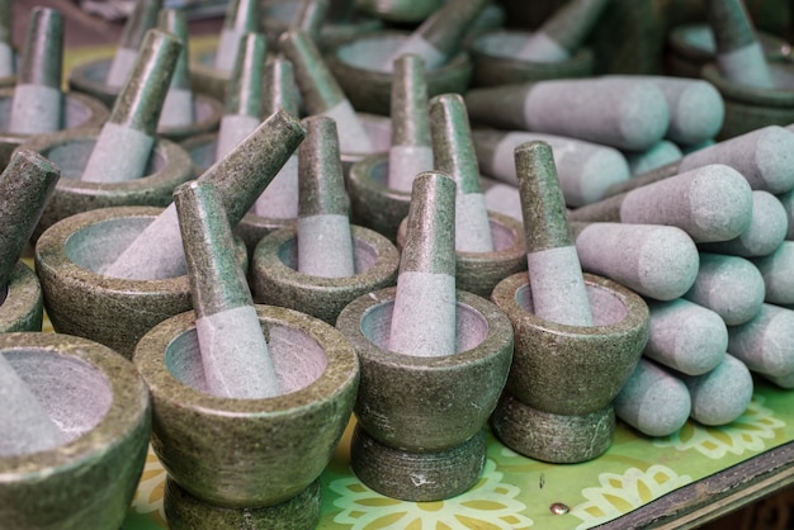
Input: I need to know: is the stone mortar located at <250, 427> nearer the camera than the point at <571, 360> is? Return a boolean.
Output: True
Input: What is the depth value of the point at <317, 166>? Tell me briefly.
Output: Maybe 118.3 centimeters.
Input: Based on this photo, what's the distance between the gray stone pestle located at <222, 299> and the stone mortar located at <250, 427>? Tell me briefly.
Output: 11.3 centimeters or so.
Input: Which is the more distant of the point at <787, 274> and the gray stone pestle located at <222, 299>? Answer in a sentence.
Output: The more distant is the point at <787, 274>.
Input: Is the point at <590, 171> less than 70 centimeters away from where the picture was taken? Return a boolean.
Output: False
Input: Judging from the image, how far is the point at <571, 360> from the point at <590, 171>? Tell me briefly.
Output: Best guess: 31.5 centimeters.
